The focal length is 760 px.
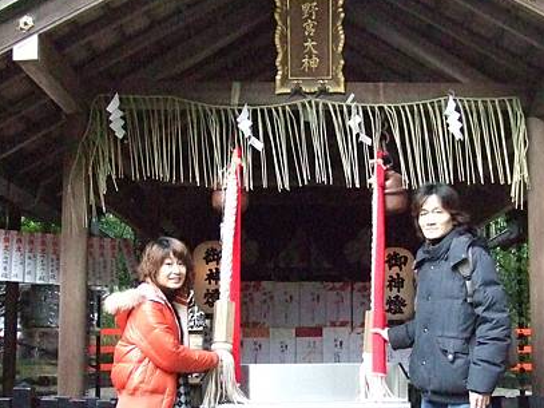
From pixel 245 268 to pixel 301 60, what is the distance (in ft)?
14.9

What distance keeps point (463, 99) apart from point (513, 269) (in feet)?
40.5

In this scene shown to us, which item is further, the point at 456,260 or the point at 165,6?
the point at 165,6

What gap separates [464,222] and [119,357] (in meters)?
2.09

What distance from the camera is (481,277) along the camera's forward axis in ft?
13.3

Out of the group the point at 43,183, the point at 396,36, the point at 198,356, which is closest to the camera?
the point at 198,356

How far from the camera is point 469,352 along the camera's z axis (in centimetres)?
401

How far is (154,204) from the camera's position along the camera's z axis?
9.25 m

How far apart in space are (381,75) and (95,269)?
3.70 meters

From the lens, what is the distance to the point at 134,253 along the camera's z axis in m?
9.48

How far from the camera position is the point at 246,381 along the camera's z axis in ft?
16.1

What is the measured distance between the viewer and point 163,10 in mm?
5447

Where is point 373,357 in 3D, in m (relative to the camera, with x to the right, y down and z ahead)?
(0.61, 0.93, 4.50)

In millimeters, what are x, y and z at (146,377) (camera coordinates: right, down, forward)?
(-663, 917, 3993)

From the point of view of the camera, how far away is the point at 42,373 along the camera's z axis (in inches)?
666

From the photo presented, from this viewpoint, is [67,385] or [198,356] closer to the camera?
[198,356]

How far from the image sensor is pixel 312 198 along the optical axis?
952cm

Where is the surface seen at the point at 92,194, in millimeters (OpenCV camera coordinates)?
(-1274, -64, 5473)

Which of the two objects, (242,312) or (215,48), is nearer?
(215,48)

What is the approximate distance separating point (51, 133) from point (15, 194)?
114cm

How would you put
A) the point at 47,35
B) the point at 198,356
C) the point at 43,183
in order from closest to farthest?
the point at 198,356 < the point at 47,35 < the point at 43,183

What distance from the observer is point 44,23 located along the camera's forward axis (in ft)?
15.7

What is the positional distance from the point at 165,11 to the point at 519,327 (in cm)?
1312
